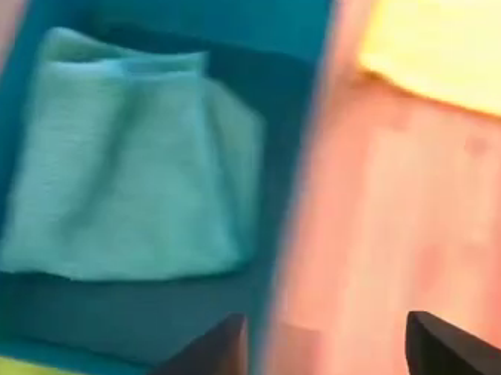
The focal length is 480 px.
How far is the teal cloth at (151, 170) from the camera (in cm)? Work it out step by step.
True size ≈ 14.5 cm
Edges: (22, 147), (257, 190)
Size in the image = √((257 − 22)² + (190 − 147)²) = 239 px
Depth = focal length × true size / size in the image = 480 × 14.5 / 239 = 29.1 cm
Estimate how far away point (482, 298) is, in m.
0.308
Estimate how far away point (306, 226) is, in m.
0.320
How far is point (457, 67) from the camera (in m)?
0.344
